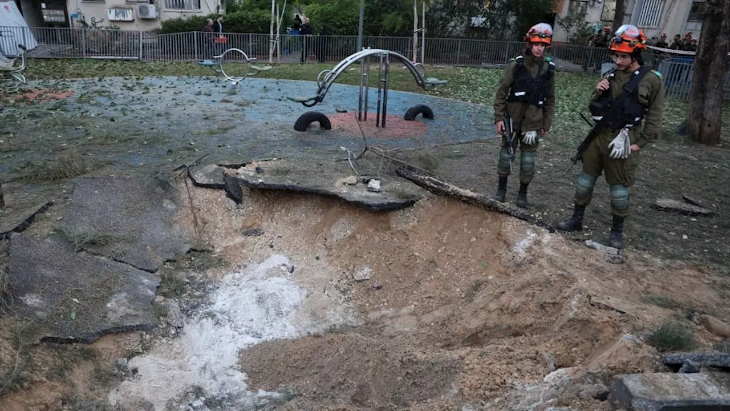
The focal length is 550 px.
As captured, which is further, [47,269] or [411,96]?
[411,96]

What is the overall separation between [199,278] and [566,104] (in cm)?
1007

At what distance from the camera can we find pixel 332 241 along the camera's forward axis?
5.67m

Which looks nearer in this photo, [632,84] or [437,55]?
[632,84]

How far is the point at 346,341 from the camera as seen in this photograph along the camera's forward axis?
4234 mm

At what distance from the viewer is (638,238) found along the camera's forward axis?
535 cm

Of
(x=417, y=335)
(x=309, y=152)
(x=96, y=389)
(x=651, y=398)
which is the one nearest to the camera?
(x=651, y=398)

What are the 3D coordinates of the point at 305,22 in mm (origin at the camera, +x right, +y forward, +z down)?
(-2234, 20547, -6853)

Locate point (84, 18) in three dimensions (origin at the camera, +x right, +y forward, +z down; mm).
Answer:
(-10485, 20500, -6986)

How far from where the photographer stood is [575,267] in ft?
15.0

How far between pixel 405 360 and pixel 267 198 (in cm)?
286

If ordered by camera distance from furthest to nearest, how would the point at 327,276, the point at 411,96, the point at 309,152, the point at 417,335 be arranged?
1. the point at 411,96
2. the point at 309,152
3. the point at 327,276
4. the point at 417,335

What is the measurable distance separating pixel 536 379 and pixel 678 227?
3412 millimetres

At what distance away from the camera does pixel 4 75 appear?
1300cm

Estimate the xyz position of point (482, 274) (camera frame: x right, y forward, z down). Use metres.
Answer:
(1.04, 4.85, 0.61)

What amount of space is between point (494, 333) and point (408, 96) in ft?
31.4

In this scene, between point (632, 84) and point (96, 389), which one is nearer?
point (96, 389)

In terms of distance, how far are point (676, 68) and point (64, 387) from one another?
16.6m

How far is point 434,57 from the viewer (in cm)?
2070

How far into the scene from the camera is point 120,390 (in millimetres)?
3674

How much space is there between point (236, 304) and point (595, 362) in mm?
3005

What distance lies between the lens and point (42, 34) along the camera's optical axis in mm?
18031

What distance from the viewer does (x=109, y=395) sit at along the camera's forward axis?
3.60 metres
